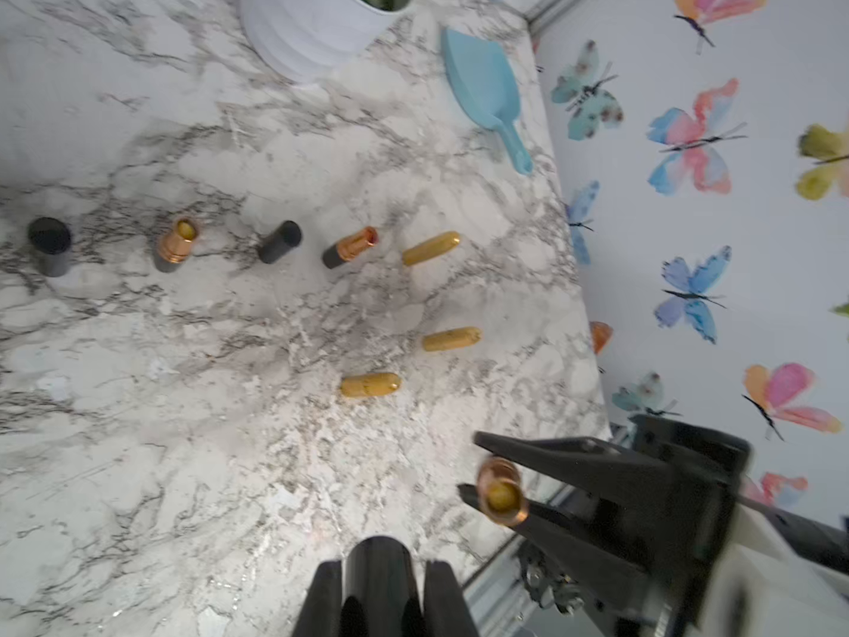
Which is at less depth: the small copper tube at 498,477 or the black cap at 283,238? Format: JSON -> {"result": "small copper tube"}
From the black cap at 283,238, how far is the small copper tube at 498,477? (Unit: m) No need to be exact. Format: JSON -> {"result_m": 0.23}
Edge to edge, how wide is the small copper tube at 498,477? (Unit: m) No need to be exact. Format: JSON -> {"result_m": 0.02}
